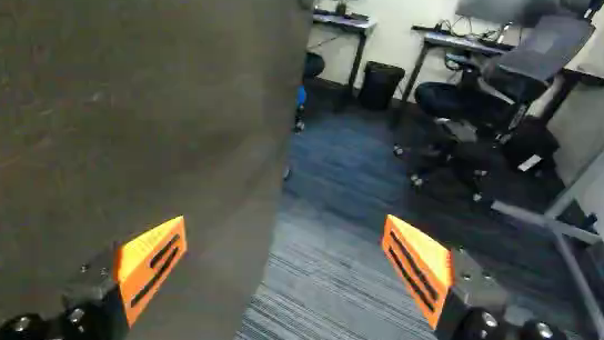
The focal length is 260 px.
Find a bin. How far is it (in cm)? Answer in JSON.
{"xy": [381, 86], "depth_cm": 261.7}
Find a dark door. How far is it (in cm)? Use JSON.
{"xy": [102, 109], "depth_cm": 17.4}
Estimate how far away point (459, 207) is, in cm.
158.4
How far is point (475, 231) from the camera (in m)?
1.431
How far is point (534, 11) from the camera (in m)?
1.935
